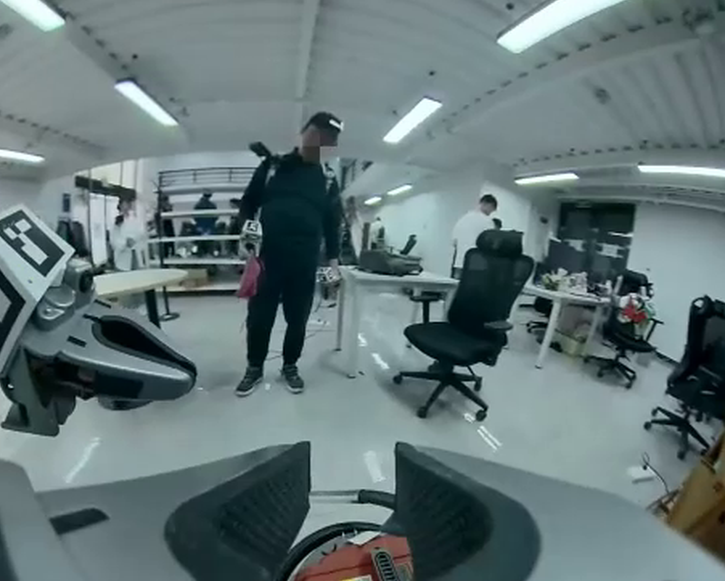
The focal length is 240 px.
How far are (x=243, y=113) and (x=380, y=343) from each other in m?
3.865

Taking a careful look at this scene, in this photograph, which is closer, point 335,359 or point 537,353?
point 335,359

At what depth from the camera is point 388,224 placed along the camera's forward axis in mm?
6661

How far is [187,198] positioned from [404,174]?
14.857ft

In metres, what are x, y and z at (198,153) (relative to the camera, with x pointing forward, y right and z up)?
(3.935, -3.104, 2.762)

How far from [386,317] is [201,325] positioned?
2.334m

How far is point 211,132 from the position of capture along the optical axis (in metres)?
3.500

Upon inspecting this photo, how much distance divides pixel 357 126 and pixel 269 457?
4.487m

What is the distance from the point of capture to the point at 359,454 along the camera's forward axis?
3.312 ft

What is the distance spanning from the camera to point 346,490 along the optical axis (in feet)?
2.640

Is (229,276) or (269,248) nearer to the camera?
(269,248)

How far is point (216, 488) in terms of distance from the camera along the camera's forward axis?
50mm

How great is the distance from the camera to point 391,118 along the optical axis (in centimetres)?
334.8

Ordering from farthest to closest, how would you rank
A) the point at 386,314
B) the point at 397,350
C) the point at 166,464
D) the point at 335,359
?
1. the point at 386,314
2. the point at 397,350
3. the point at 335,359
4. the point at 166,464

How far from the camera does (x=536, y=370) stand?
205.1cm

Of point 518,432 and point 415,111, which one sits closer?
point 518,432

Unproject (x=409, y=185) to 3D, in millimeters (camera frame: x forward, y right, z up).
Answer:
(5855, 1148, 2596)

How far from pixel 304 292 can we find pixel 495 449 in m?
1.434

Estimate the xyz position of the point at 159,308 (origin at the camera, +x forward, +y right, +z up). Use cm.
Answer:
(278.3, -283.0, -15.9)

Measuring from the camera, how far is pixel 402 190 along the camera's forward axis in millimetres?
6188

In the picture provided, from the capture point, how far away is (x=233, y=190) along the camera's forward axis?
3.666 m

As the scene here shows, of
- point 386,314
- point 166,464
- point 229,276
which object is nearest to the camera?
point 166,464

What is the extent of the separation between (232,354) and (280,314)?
111.5 cm
